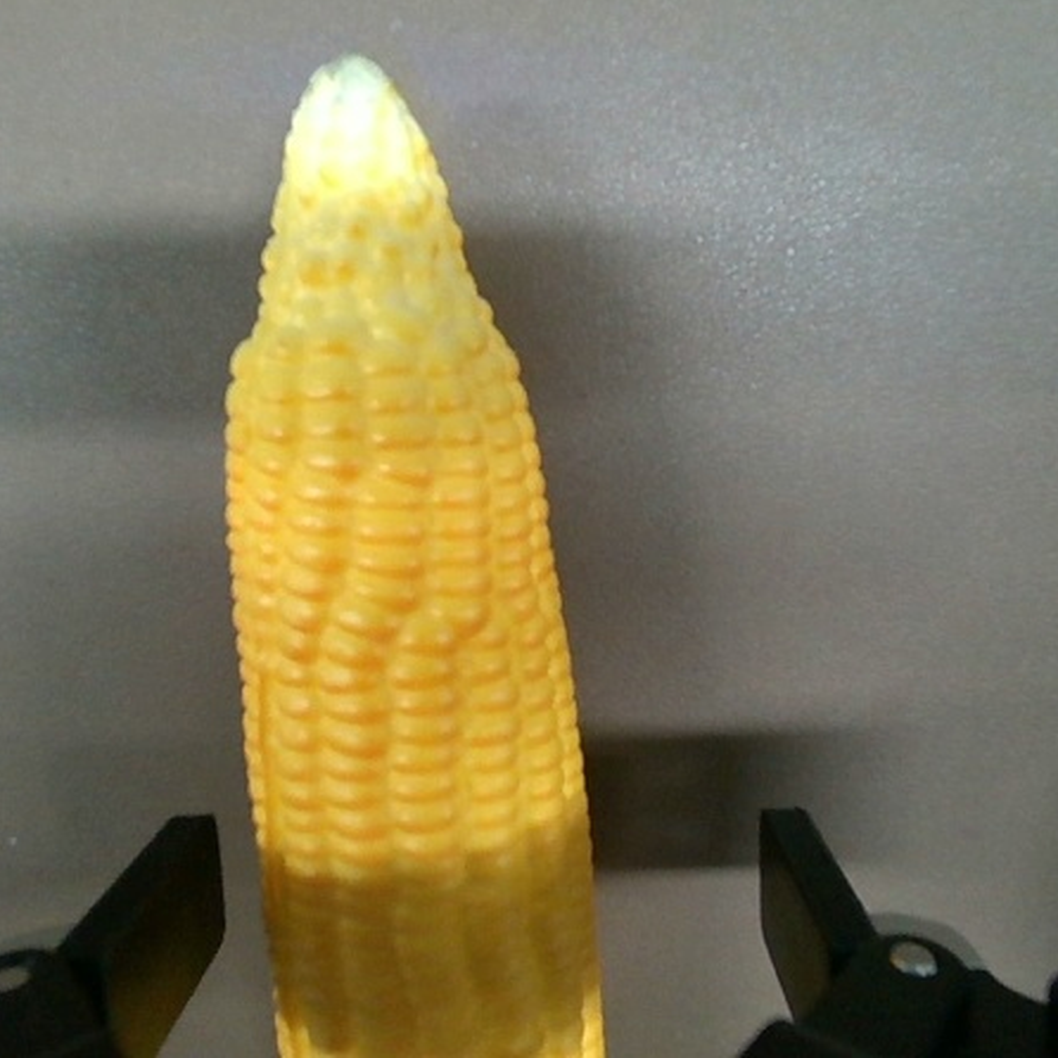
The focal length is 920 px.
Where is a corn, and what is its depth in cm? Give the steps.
Pixel: (411, 653)
Opposite edges: (232, 582), (550, 549)
Span in the image = sqrt((550 - 232)^2 + (582 - 549)^2) = 320 px
Physical span: about 4.1 cm
Distance from the camera = focal length * physical span / span in the image = 920 * 4.1 / 320 = 11.8 cm
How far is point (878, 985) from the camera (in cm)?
9.9
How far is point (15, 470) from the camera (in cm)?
14.6
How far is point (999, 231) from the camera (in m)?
0.140
